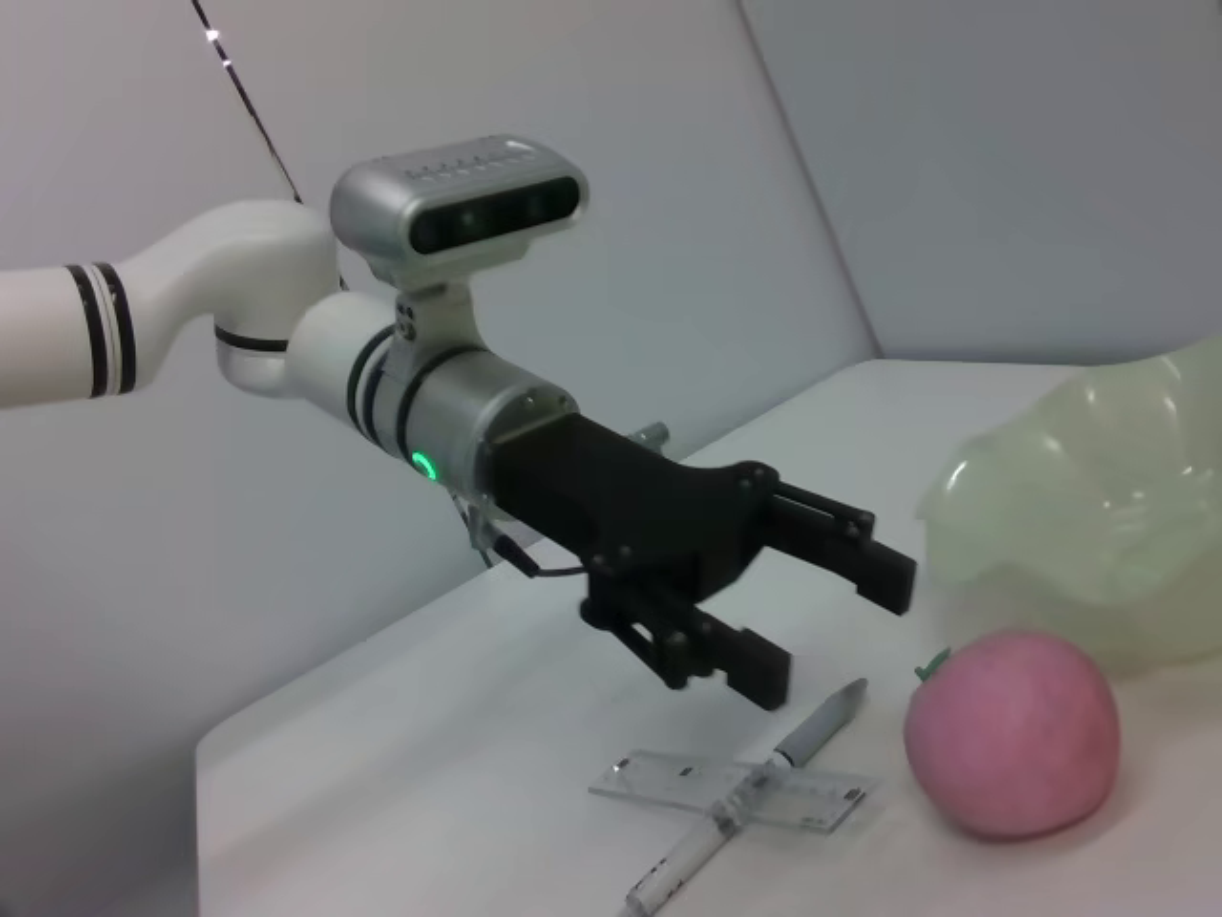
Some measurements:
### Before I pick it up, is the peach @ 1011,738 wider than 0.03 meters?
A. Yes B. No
A

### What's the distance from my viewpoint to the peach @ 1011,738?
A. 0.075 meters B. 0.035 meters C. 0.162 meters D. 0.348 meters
D

